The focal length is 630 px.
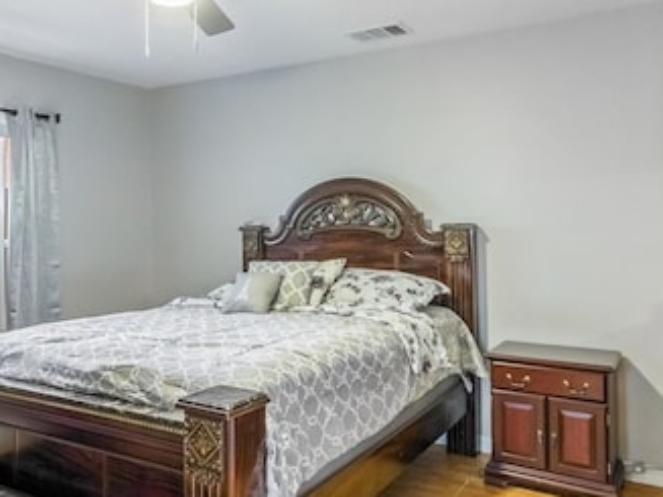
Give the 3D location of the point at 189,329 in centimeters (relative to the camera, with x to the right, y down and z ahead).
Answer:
(-72, 40, 308)

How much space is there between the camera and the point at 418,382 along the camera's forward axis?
3.20m

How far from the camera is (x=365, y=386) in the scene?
269cm

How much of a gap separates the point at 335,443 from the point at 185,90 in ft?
11.7

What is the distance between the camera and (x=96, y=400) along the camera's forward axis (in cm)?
215

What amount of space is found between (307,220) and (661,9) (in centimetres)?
240

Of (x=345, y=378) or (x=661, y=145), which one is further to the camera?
(x=661, y=145)

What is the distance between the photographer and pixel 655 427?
139 inches

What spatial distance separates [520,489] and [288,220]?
225 cm

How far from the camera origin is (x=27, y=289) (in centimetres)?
403

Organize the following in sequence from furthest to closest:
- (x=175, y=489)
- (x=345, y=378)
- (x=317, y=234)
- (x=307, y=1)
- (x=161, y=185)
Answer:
(x=161, y=185)
(x=317, y=234)
(x=307, y=1)
(x=345, y=378)
(x=175, y=489)

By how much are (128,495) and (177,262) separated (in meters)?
3.23

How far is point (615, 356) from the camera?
3.49 meters

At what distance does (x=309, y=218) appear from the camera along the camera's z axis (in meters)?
4.41

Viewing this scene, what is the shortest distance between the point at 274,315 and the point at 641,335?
201 cm

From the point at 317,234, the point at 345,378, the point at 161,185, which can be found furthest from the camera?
the point at 161,185

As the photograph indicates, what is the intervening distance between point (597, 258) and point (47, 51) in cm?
364

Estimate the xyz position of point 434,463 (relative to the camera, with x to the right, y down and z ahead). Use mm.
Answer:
(599, 1272, 3758)

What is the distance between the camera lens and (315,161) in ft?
14.7

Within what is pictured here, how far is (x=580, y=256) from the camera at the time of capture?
369 centimetres

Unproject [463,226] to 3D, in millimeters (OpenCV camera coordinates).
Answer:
(792, -137, 3896)

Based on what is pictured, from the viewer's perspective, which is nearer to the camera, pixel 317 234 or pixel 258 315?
pixel 258 315
